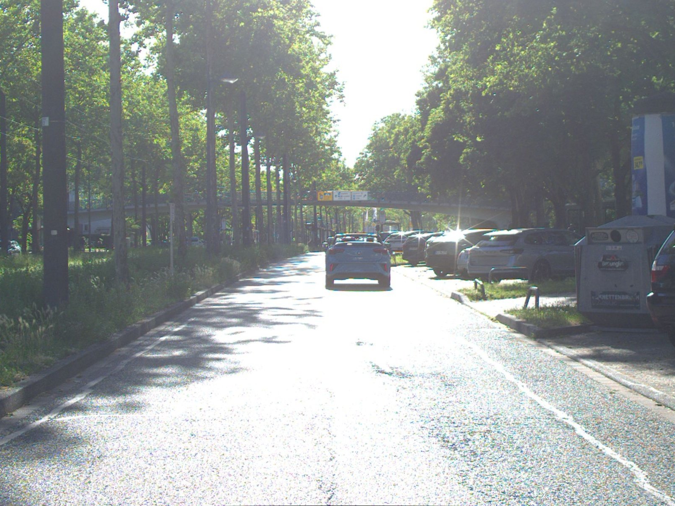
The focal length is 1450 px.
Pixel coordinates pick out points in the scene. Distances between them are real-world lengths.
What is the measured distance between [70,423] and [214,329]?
35.7 feet

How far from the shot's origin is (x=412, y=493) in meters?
8.61

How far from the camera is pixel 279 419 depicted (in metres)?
11.9

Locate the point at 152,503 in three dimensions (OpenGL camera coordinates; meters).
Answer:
(-1.04, -1.40, -8.13)

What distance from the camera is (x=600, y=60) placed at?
1912 inches

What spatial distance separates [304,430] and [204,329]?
11.4 m

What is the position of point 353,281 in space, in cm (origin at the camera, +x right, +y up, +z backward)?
(43, -75, -3877)

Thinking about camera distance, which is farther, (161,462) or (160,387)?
(160,387)

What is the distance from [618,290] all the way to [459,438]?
1012cm

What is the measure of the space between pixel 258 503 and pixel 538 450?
2.78m

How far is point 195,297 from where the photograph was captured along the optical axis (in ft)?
93.7

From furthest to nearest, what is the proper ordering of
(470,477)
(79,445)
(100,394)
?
(100,394), (79,445), (470,477)

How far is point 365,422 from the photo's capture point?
11737mm

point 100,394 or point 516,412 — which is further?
point 100,394

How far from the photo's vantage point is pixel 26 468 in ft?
30.8

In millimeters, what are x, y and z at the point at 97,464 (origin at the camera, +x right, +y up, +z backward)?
(-1599, -1397, -9617)

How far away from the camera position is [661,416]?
40.6 ft

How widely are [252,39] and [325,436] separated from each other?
49.6m

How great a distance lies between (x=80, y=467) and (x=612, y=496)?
3421 millimetres

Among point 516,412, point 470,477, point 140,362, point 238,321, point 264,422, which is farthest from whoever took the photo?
point 238,321

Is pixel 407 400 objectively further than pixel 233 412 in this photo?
Yes

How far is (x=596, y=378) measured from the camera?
15.7 m

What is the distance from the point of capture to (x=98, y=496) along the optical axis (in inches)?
328
